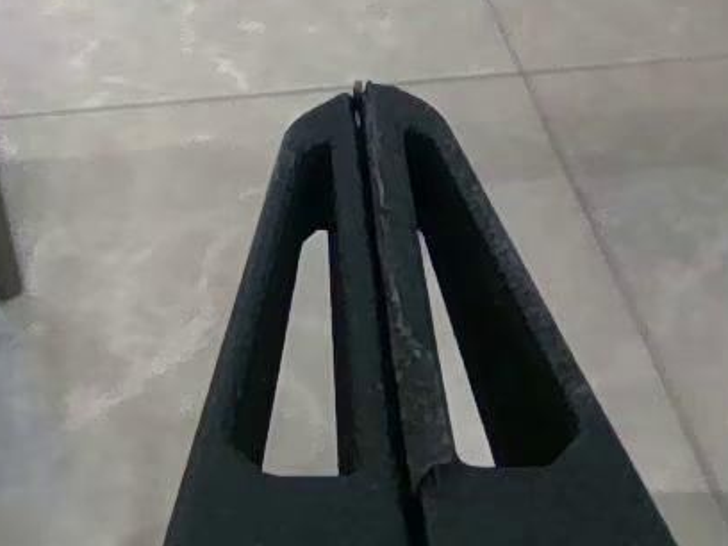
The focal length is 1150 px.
Of the point at x=532, y=106 and the point at x=684, y=343, nearest the camera position is the point at x=684, y=343.
The distance of the point at x=29, y=33 from the point at x=646, y=102 is about 2.2 ft.
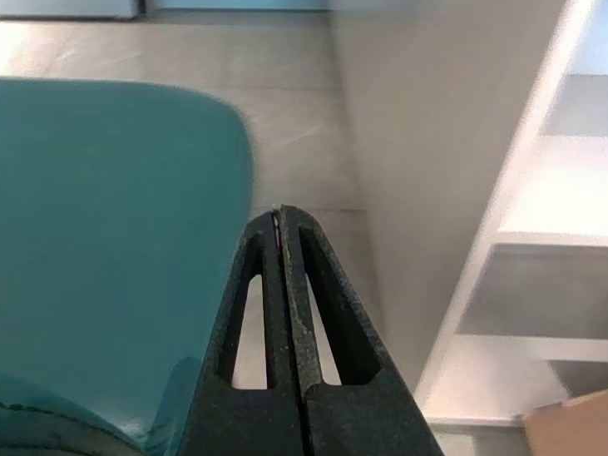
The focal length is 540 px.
Of the point at x=567, y=401 and the point at x=506, y=156, nearest the camera position is the point at x=506, y=156.
The distance of the point at x=567, y=401 from the point at x=278, y=133 is about 3.2 ft.
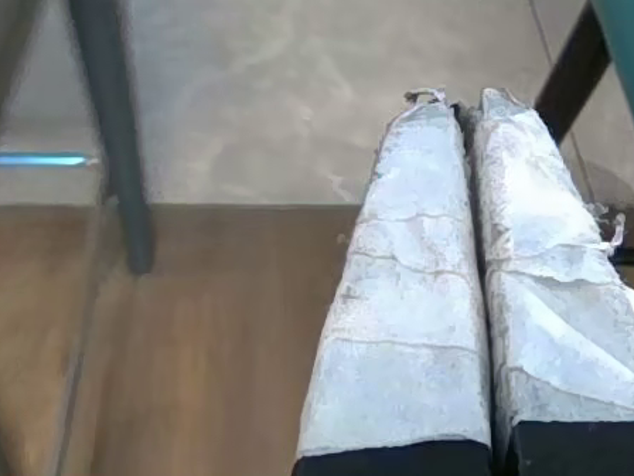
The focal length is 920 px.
Of the point at x=208, y=14 and the point at x=142, y=473, nearest the camera position is the point at x=142, y=473.
The distance of the point at x=224, y=125 from the point at x=205, y=214 is about 0.5 ft.
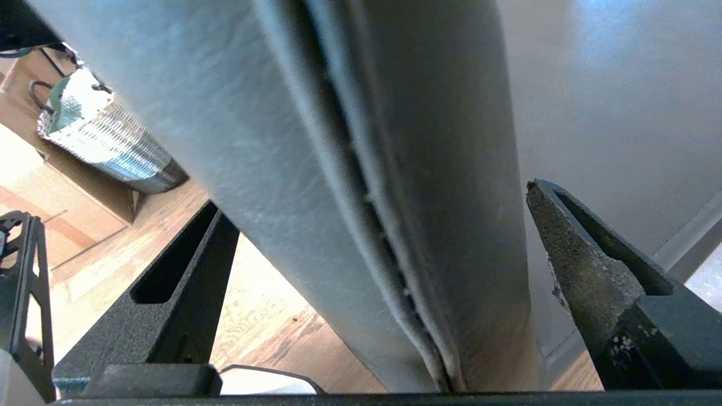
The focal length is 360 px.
The distance of the point at x=7, y=281 from the point at x=21, y=321 is about 0.2 ft.
